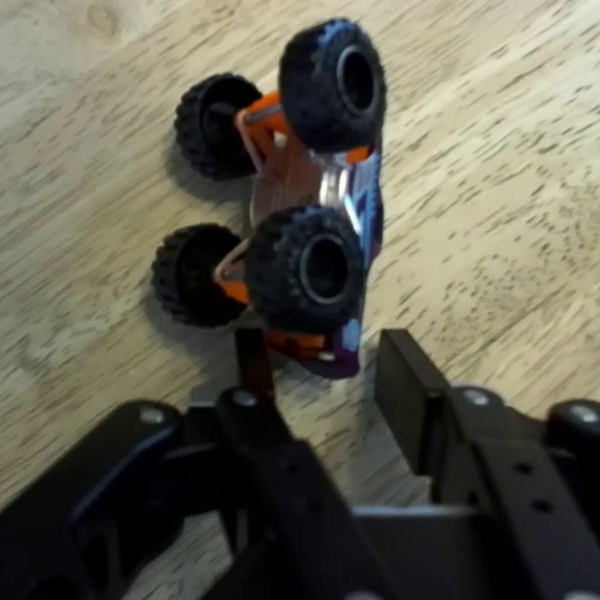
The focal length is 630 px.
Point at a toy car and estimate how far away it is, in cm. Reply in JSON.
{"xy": [279, 260], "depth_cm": 12.3}
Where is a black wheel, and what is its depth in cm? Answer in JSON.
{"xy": [329, 74], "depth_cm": 12.7}
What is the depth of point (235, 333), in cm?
17.6
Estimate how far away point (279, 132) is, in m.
0.15
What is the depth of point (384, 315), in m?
0.18
